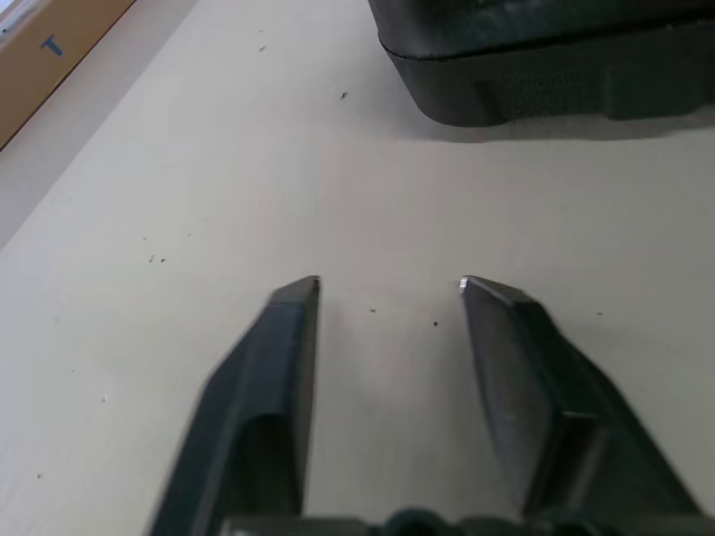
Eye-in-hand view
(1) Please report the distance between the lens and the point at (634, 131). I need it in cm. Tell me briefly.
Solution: The distance between the lens and the point at (634, 131) is 11.0 cm.
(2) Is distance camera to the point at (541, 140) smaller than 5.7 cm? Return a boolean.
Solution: false
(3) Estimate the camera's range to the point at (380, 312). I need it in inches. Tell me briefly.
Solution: The distance from the camera to the point at (380, 312) is 4.4 in.
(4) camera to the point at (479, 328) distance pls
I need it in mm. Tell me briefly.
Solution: Measured from the camera, the point at (479, 328) is 92 mm away.
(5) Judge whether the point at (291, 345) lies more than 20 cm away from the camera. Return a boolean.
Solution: false
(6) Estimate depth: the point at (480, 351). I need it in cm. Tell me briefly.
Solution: The depth of the point at (480, 351) is 9.1 cm.
